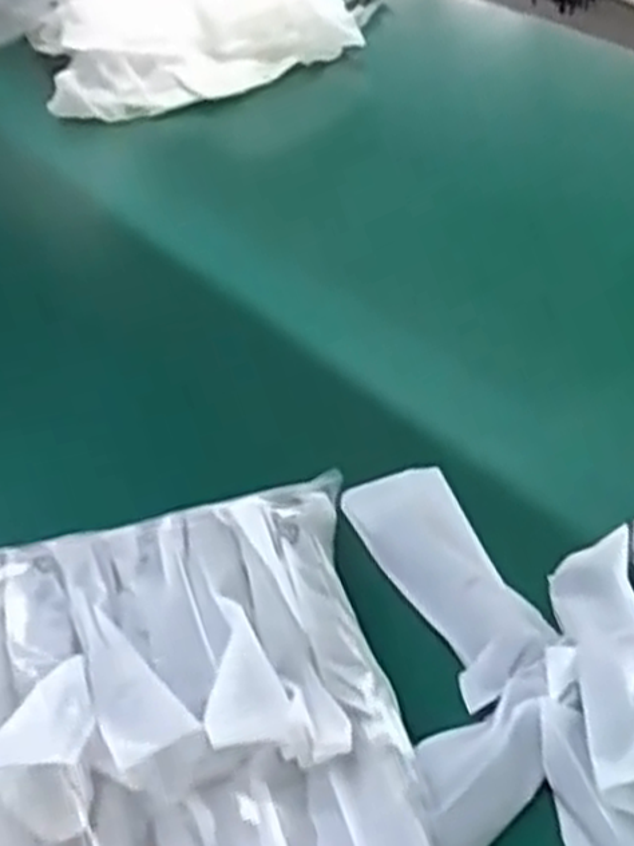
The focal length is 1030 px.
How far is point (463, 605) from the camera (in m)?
0.515
